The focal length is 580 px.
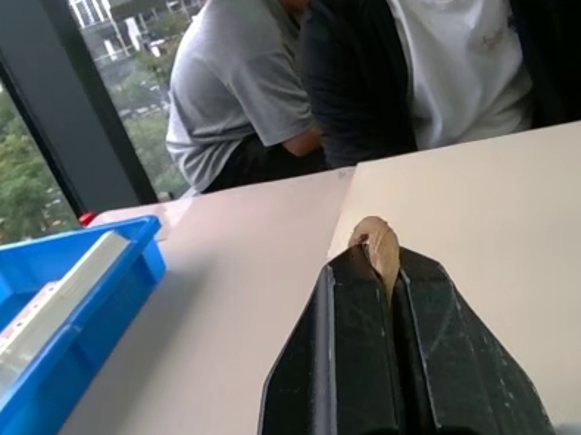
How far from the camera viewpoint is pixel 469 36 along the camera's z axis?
812mm

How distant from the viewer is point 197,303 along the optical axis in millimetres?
537

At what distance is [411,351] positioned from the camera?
6.7cm

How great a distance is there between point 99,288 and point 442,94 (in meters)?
0.56

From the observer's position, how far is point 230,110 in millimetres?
1097

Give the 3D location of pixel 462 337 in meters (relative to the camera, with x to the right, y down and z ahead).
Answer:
(0.020, 0.014, 0.068)

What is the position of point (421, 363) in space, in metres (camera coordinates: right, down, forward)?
(0.015, 0.017, 0.065)

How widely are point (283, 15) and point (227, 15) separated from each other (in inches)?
3.90

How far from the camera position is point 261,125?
1069 millimetres

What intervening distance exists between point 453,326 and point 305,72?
844mm

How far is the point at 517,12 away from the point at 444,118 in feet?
0.56

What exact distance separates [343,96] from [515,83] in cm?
24.9

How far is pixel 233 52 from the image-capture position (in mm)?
1026

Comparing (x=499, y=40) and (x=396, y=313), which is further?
(x=499, y=40)

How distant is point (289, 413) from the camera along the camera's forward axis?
0.06 m

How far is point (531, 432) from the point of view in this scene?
0.195 feet

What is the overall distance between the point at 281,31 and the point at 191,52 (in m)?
0.16

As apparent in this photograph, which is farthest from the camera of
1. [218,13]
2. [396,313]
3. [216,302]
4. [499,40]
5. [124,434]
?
[218,13]

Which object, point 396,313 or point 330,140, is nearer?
point 396,313

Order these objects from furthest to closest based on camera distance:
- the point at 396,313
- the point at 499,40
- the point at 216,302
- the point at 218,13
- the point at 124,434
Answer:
the point at 218,13 > the point at 499,40 > the point at 216,302 > the point at 124,434 > the point at 396,313

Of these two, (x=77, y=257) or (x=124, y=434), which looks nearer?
(x=124, y=434)

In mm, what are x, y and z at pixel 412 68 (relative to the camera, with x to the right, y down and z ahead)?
(176, -214, 835)

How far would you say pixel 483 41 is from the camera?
81.3cm
